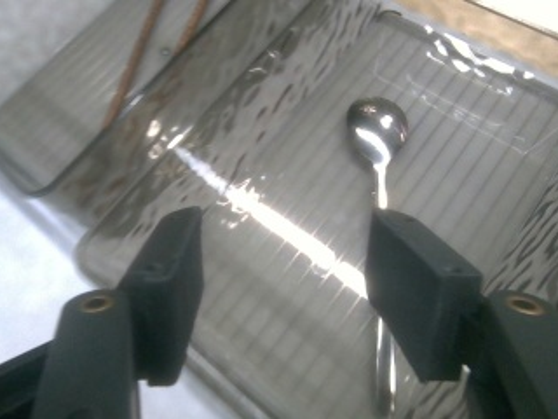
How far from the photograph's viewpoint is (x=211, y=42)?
0.191 meters

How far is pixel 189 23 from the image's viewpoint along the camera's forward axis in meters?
0.285

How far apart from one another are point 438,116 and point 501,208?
68 millimetres

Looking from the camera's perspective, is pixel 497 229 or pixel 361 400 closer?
pixel 361 400

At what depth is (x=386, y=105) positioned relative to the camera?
0.246m

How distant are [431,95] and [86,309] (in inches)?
9.77

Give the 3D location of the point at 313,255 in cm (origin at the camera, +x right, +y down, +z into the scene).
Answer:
(1.9, 2.6, 21.9)

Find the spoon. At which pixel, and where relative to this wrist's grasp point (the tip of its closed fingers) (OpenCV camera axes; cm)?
(377, 131), offset (6.0, -5.5, 12.7)

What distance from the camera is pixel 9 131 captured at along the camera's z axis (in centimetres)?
25.6

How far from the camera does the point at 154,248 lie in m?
0.082

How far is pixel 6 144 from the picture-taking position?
0.829 feet

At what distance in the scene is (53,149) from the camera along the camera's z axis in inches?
9.84

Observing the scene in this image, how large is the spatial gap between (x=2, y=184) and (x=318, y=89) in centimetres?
22.4

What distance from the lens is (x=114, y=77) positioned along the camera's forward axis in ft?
0.883

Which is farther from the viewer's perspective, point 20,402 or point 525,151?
point 525,151

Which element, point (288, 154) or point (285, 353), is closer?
point (285, 353)

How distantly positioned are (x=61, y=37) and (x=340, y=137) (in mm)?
224

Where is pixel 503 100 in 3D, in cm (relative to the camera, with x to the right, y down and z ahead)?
(14.1, -6.9, 25.0)
